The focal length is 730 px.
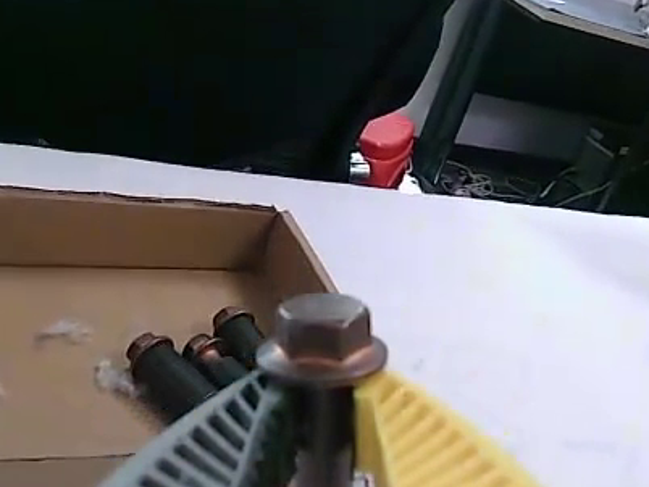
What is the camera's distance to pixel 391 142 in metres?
1.888

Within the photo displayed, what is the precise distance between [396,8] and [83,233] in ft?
1.508

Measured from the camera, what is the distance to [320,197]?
0.545 metres

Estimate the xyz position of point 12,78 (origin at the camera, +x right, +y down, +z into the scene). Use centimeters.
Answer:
(-28.2, -14.9, 66.8)

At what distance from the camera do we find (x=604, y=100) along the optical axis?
2599 millimetres

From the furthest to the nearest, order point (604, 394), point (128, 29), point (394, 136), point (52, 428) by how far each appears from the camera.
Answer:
point (394, 136)
point (128, 29)
point (604, 394)
point (52, 428)

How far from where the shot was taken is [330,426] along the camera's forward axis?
0.406 feet

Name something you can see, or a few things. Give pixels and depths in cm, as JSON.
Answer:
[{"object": "bolt", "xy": [323, 336], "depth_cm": 12.1}]

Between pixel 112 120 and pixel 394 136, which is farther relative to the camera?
pixel 394 136

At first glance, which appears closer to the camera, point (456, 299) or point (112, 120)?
point (456, 299)

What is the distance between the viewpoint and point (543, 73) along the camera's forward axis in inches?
98.54

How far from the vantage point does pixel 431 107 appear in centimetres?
256.3

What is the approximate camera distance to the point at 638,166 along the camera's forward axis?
229.0cm

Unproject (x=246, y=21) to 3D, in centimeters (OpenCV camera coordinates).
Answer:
(-7.2, -20.6, 67.6)

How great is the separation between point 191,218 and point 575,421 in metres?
0.233

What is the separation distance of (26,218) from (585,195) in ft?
7.675

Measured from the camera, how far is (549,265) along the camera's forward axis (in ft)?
1.824

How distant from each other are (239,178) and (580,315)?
0.261 meters
